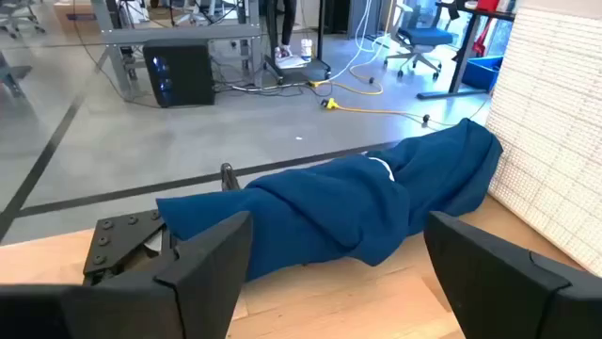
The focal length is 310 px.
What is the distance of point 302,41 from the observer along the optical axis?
10.166 feet

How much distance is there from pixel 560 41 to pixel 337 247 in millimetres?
254

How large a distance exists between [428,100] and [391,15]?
1674 mm

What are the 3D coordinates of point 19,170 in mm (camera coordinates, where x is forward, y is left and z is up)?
(1714, 1620, 10)

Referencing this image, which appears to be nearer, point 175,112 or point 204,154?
point 204,154

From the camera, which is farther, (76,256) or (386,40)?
(386,40)

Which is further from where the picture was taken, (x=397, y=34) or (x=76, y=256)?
(x=397, y=34)

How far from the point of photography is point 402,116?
2501mm

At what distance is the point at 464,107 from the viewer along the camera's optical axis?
268.5cm

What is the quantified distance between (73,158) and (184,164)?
2.234 ft

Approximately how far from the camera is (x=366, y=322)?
0.23m

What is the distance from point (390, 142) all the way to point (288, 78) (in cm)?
130.7

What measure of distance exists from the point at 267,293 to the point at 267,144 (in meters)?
1.84

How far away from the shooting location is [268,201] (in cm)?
23.0

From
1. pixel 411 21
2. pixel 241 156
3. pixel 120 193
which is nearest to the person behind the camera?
pixel 120 193

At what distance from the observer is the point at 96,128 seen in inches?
83.98

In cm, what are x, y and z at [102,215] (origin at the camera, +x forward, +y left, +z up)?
(146.7, 97.7, -20.6)

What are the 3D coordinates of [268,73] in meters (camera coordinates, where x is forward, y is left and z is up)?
(3.144, 0.365, 1.019)

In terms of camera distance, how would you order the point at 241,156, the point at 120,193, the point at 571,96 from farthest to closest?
the point at 241,156
the point at 120,193
the point at 571,96

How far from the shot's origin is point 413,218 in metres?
0.26

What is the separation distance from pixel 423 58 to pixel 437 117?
3.977ft

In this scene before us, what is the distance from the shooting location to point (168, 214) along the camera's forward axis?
0.23m

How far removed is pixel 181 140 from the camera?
205.4 centimetres
